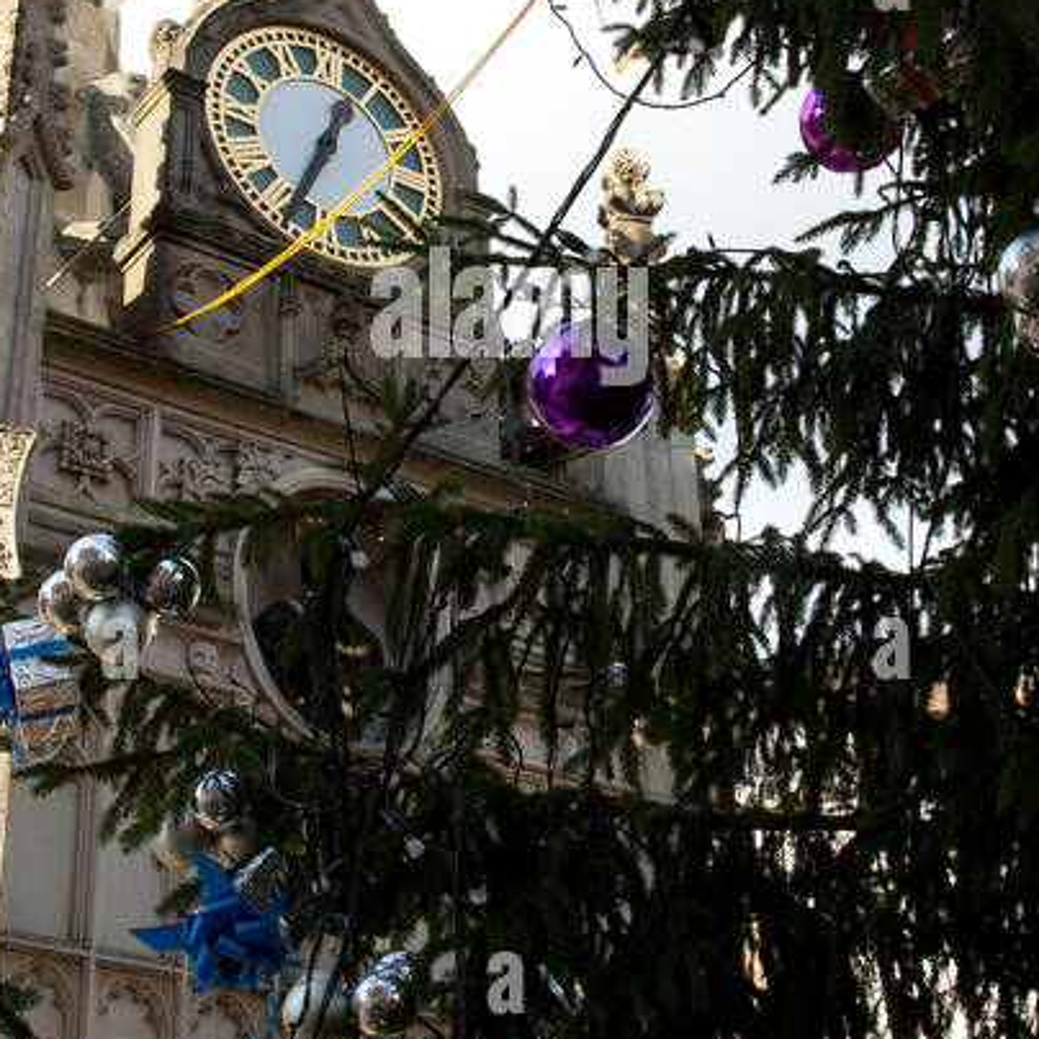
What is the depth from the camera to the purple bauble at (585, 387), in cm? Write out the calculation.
Opposite edges: (586, 329), (586, 452)
Actual size across the line of sight ≈ 23.0 cm
Size in pixels = 452 - 329 = 123 px
Focal length ≈ 2130 px
Depth = focal length × actual size / size in pixels = 2130 × 23.0 / 123 = 398.3 cm
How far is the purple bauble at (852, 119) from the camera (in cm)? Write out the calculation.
Opposite edges: (798, 129), (902, 129)
Actual size across the line of sight ≈ 20.0 cm
Size in pixels = 902 - 798 = 104 px
Depth = focal length × actual size / size in pixels = 2130 × 20.0 / 104 = 409.6 cm
